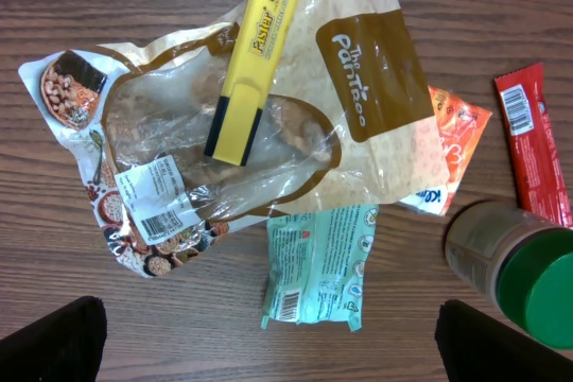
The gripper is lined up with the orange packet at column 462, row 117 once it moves 4.6 in to the right and 0.9 in up.
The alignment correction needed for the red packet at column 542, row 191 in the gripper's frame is 7.7 in to the right and 1.3 in down.
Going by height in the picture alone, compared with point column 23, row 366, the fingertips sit higher.
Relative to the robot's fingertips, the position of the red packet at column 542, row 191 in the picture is higher.
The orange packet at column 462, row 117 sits 8.5 in from the camera.
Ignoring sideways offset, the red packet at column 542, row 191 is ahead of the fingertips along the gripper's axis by 6.1 in.
